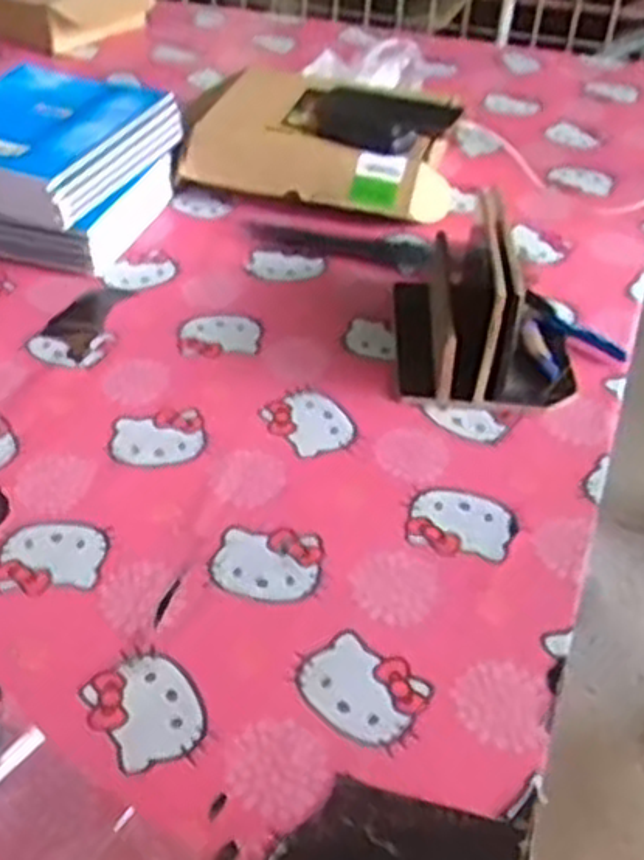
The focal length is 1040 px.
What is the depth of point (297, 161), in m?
1.192
